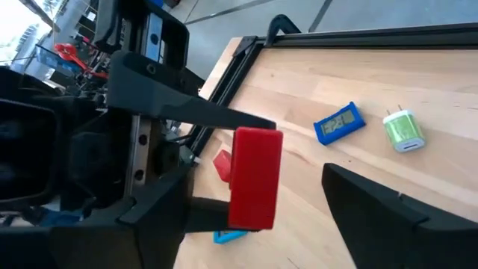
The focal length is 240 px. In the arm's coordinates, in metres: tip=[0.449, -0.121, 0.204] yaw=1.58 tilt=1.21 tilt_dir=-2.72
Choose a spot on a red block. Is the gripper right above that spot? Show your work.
Red block: at (254, 178)
Spot straight below the gripper: (415, 251)
Error right in the image ≈ 0.013 m (as if seen from straight overhead; perspective puts the point's pixel left of the landing spot)
Error up in the image ≈ -0.014 m (as if seen from straight overhead; perspective puts the point's pixel above the landing spot)
Image right, in the arm's axes = (cos(yaw), sin(yaw)) = (cos(1.58), sin(1.58)) = (-0.009, 1.000)
Image up, in the arm's axes = (-sin(yaw), cos(yaw)) = (-1.000, -0.009)
Move = error right × image right + error up × image up = 0.013 × (-0.009, 1.000) + (-0.014) × (-1.000, -0.009) = (0.014, 0.013) m
New position = tip + move = (0.449, -0.121) + (0.014, 0.013) = (0.463, -0.108) m
Length of the move = √(0.014² + 0.013²) = 0.019 m
Lined up (within 0.02 m)? 0.019 < 0.02, so yes
